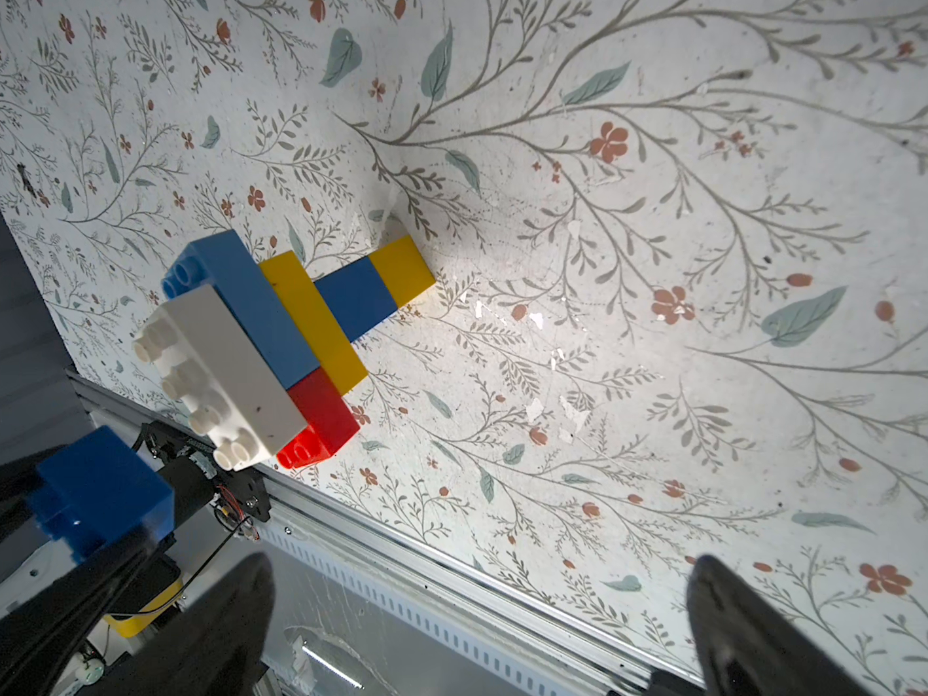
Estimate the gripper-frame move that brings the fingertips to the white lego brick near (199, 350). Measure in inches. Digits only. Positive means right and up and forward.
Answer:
(-4.0, +0.4, +2.9)
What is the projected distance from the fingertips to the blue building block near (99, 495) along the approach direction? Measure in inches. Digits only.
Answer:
0.8
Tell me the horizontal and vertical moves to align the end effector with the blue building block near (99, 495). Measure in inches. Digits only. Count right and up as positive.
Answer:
(-3.9, +0.0)
